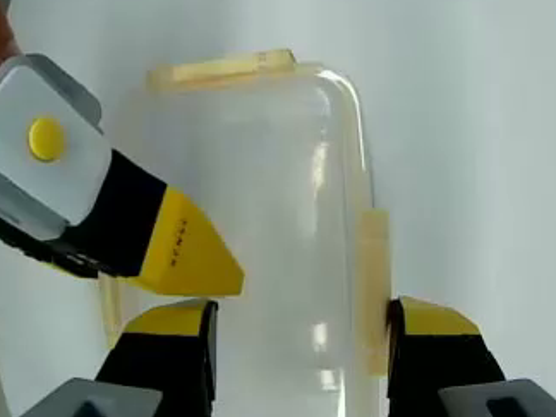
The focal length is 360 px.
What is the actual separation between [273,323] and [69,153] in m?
0.166

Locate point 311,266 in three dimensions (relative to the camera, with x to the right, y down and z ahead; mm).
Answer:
(18, 33, 200)

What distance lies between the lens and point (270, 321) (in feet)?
0.672

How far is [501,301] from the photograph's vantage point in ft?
0.572

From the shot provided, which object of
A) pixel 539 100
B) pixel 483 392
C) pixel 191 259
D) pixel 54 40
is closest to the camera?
pixel 483 392

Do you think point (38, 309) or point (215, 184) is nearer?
point (215, 184)

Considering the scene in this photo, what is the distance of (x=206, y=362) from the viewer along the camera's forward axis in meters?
0.085

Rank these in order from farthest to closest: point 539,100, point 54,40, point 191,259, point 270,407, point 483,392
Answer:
point 54,40, point 270,407, point 539,100, point 191,259, point 483,392

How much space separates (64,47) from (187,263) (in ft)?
0.850

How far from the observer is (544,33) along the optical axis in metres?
0.163

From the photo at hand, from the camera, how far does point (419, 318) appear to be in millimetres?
92

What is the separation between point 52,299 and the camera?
0.243m

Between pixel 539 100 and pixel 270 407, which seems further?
pixel 270 407

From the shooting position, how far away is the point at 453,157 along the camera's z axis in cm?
18.0

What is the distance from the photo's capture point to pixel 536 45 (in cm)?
16.5

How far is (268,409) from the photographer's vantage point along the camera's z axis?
0.205 m

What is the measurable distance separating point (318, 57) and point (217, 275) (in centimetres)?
14.6

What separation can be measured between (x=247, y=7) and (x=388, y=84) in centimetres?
10.3

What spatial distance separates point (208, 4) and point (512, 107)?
205 millimetres

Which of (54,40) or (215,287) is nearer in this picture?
(215,287)

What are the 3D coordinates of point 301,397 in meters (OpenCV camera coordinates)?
(0.013, 0.116, 0.200)

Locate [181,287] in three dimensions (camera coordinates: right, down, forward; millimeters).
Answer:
(-26, 22, 94)

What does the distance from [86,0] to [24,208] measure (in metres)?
0.271
